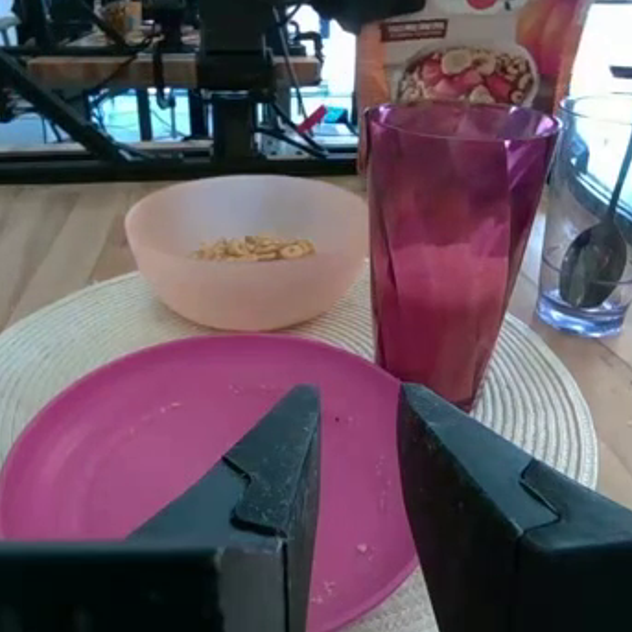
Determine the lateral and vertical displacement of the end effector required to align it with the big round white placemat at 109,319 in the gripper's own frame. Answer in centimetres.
left: 16.1 cm, down: 9.7 cm
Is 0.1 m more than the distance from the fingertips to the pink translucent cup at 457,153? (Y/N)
N
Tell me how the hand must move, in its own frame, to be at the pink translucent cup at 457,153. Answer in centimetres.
right: 4.9 cm, up: 3.1 cm, forward: 17.1 cm
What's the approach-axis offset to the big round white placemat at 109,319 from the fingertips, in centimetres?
30.7 cm
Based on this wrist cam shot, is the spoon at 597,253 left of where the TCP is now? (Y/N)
N
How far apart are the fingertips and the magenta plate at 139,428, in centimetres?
23.8 cm
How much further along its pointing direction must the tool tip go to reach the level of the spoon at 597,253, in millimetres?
286 mm
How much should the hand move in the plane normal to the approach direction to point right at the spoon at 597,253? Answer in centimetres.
right: 17.2 cm, down: 4.3 cm
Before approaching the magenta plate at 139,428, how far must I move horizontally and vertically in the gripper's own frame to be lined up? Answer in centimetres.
left: 10.6 cm, down: 11.1 cm
